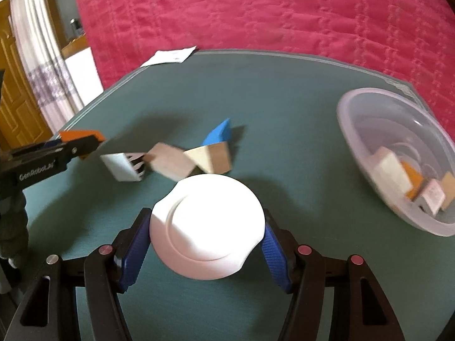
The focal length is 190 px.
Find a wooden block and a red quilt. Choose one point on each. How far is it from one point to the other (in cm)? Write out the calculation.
Wooden block: at (165, 159), depth ≈ 18.7 cm
Red quilt: at (213, 4), depth ≈ 39.9 cm
Difference in the image plane ≈ 42.3 cm
Depth difference = 39.9 - 18.7 = 21.2 cm
Distance = sqrt(difference in the image plane^2 + depth difference^2) = sqrt(42.3^2 + 21.2^2) = 47.3 cm
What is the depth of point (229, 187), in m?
0.115
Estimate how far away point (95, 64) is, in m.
0.732
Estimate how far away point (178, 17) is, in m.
0.459
